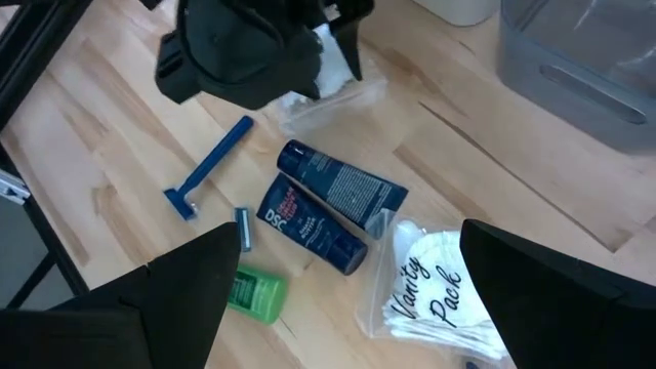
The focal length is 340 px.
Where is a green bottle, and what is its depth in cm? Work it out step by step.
Location: (258, 293)
Endpoints: (250, 315), (264, 273)
Apparent size = √((264 - 250)² + (315 - 273)²) = 44 px
Physical size ≈ 3.4 cm
Distance from the camera = focal length × physical size / apparent size = 340 × 3.4 / 44 = 26.3 cm
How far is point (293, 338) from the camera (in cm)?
27.8
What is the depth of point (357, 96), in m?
0.285
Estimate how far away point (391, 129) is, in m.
0.272
